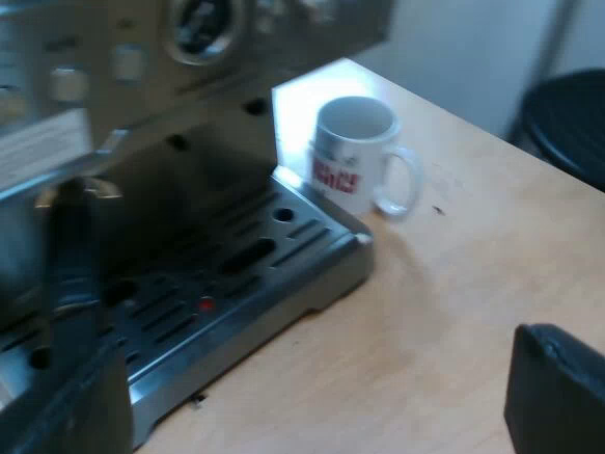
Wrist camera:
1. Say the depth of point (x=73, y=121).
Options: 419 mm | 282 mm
282 mm
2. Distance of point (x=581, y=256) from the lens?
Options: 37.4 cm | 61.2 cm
61.2 cm
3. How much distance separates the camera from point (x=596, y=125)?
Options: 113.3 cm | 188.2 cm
113.3 cm
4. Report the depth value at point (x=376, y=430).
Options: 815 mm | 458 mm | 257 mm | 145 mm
458 mm
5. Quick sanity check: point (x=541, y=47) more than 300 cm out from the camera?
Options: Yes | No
No
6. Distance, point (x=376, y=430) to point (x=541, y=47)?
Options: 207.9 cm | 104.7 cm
104.7 cm
